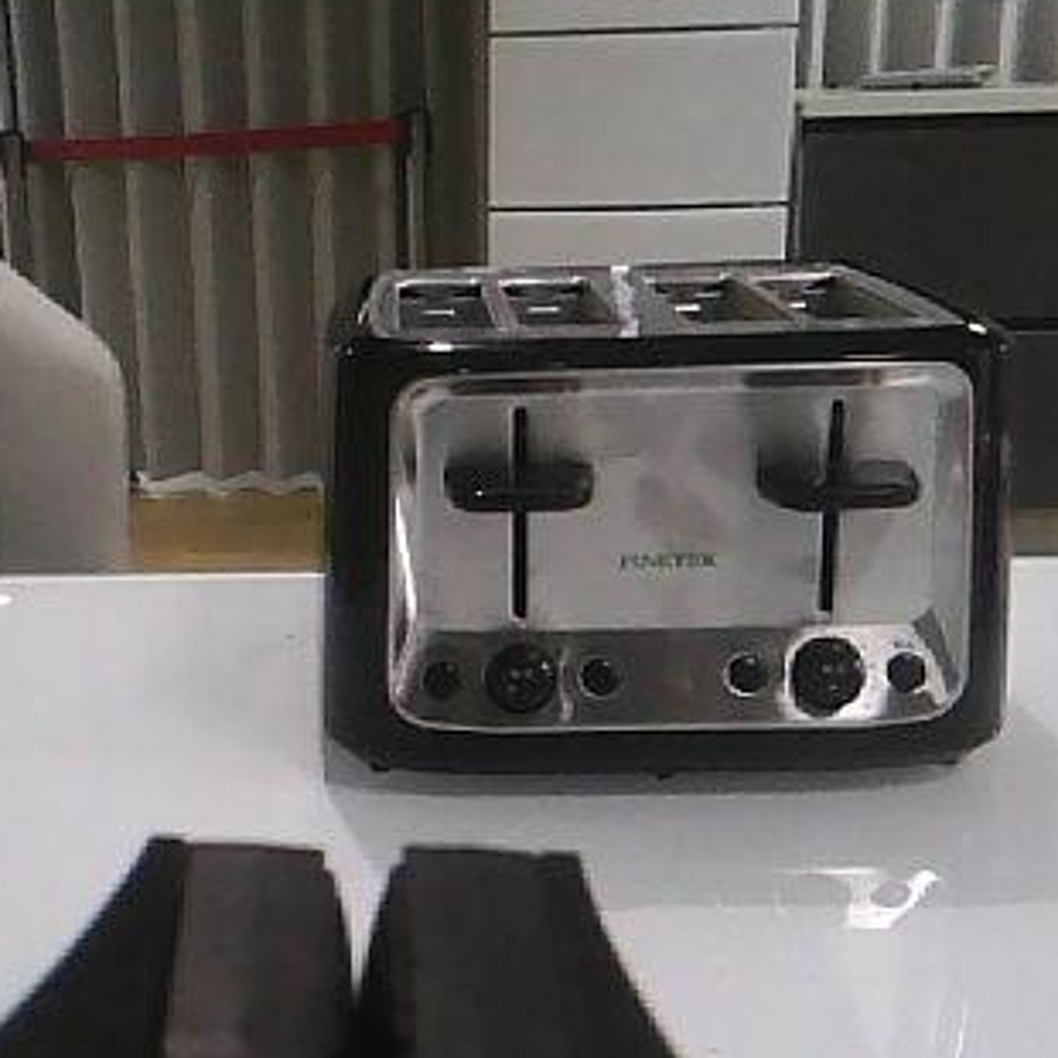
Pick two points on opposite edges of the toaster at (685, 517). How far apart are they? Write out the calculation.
Physical span: about 25.0 cm
Edges: (329, 517), (1005, 517)
Span in the image = 1005 - 329 = 676 px
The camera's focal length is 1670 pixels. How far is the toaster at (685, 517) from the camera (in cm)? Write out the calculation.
Distance from the camera = focal length * physical span / span in the image = 1670 * 25.0 / 676 = 61.8 cm
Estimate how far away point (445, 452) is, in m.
0.619
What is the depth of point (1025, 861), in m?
0.587
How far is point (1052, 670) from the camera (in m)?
0.767
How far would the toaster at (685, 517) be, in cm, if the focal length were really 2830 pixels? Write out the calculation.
Distance from the camera = focal length * physical span / span in the image = 2830 * 25.0 / 676 = 104.7 cm
